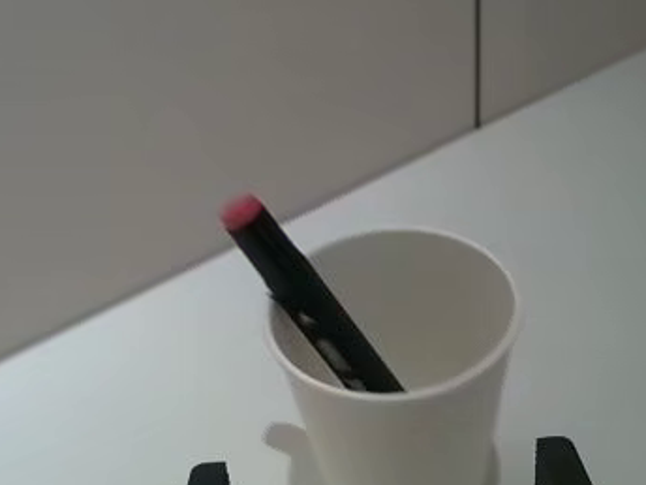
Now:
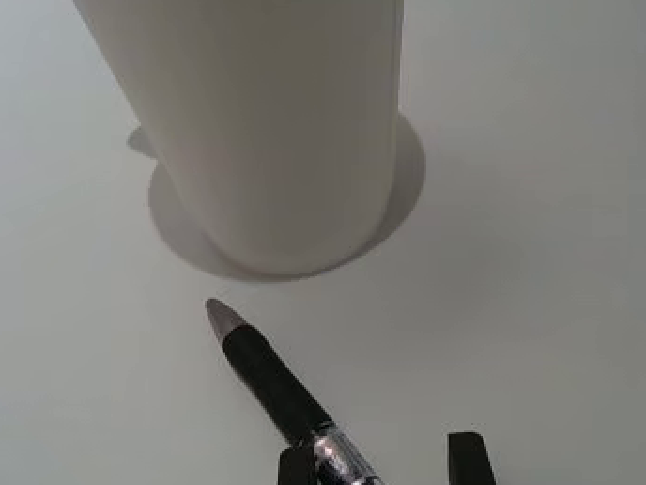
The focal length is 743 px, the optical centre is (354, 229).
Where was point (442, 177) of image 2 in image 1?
[506, 473]
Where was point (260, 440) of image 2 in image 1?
out of view
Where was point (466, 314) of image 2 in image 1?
out of view
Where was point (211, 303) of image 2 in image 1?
out of view
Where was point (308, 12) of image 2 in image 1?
[452, 414]
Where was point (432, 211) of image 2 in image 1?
out of view
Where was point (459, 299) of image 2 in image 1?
out of view
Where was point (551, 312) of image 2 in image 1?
out of view
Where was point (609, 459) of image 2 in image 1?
out of view
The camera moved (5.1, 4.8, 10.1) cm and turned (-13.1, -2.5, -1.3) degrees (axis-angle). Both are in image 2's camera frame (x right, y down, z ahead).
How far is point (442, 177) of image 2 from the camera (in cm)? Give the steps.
Match in image 1: (506, 473)
Lens distortion: small
Corrected for the turn = (506, 473) rotated by (13.1, 2.5, 1.3) degrees = (529, 300)
Shift in y = 300 - 177 = 123 px
Pixels from centre = 300 - 229 = 71 px
Depth = (focal length · move down - pixels from centre · move ahead) / shift = (743 · 4.8 - 71 · 10.1) / 123 = (3566.4 - 717.1) / 123 = 2849.3 / 123 = 23.2 cm
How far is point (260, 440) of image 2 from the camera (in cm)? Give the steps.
Match in image 1: out of view, so can't triangulate
Estimated depth ≈ 18.0 cm
